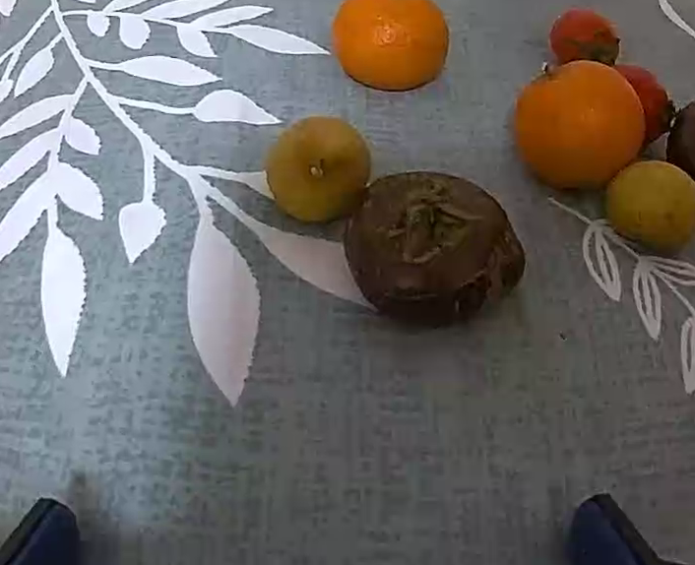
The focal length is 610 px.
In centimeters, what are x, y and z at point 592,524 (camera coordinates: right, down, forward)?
(4.5, 4.3, 9.7)

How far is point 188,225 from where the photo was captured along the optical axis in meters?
0.158

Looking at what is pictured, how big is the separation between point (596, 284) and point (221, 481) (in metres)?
0.104

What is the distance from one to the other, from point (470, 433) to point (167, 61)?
0.576 feet

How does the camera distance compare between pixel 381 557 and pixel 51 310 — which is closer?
pixel 381 557

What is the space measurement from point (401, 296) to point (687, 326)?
0.079 meters

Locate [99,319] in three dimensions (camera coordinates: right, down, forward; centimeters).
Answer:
(-6.0, 0.8, 13.8)

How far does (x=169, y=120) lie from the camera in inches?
7.44

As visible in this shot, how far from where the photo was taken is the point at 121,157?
177 millimetres

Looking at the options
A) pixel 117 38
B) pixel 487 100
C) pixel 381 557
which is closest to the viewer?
pixel 381 557

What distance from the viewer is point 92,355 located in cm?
13.1

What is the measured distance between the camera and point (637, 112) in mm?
158

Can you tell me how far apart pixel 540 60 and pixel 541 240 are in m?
0.102

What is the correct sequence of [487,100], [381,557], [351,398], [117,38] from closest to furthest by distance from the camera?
[381,557], [351,398], [487,100], [117,38]

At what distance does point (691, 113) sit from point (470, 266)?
0.108 metres

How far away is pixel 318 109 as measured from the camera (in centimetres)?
19.3

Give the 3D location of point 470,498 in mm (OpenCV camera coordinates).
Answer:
(24, 42, 112)

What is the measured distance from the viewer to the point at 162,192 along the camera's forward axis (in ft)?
0.546

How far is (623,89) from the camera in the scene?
15.7 centimetres

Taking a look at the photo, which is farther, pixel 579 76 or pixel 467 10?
pixel 467 10

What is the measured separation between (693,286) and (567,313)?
0.143 feet

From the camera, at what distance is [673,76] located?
22.3 centimetres

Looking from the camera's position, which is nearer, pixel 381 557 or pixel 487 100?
pixel 381 557
